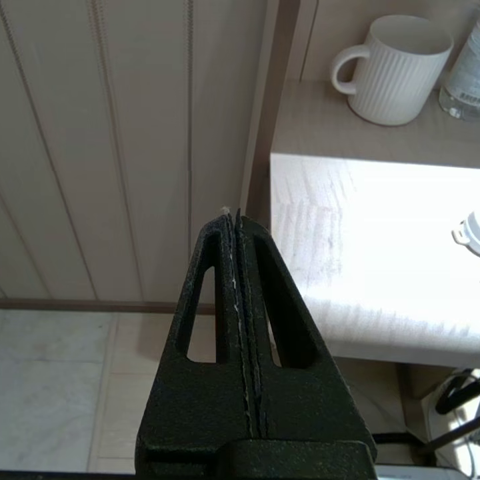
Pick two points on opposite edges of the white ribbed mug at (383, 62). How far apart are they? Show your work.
True size ≈ 10.8 cm
Edge pixels: (353, 46), (431, 88)
Size in the image = sqrt((431 - 353)^2 + (88 - 46)^2) = 89 px
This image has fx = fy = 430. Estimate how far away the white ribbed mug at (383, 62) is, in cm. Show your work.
Distance = focal length * true size / size in the image = 430 * 10.8 / 89 = 52.2 cm
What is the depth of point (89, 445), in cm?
103.8
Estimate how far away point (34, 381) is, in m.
1.136
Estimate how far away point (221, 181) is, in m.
0.808
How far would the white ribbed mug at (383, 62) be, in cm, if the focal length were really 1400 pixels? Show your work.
Distance = focal length * true size / size in the image = 1400 * 10.8 / 89 = 169.9 cm
